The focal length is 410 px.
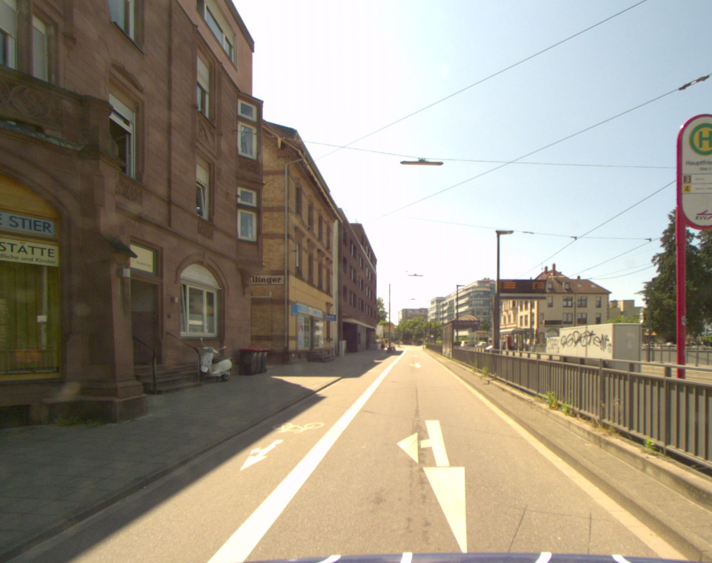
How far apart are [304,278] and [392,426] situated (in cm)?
2090

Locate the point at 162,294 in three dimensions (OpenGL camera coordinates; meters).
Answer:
(-5.46, -0.50, -12.77)

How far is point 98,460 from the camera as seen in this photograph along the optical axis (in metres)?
5.65

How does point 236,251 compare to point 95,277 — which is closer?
point 95,277

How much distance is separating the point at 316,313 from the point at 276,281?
661cm

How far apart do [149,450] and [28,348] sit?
3208 millimetres

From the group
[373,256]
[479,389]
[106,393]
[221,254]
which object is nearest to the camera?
[106,393]

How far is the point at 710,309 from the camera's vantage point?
3801 cm

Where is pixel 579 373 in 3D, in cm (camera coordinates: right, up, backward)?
(342, -137, -572)

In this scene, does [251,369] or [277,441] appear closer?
[277,441]

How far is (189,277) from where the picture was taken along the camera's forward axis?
1432 centimetres

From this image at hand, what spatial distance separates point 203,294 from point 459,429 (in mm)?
11202

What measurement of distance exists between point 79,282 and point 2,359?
1.75 m

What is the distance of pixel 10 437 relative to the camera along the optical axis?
6791 mm

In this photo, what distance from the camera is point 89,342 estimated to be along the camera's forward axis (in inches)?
296

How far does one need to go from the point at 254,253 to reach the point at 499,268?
10.1 m

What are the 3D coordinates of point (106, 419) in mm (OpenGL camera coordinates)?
(-4056, -2316, -7096)

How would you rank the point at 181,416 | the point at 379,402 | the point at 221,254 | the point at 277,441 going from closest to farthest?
the point at 277,441, the point at 181,416, the point at 379,402, the point at 221,254

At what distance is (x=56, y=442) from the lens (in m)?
6.44

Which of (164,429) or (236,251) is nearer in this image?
(164,429)

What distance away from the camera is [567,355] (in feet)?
20.9

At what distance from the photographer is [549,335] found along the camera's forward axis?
67296 mm

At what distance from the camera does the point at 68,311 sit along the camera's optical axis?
7.55 metres
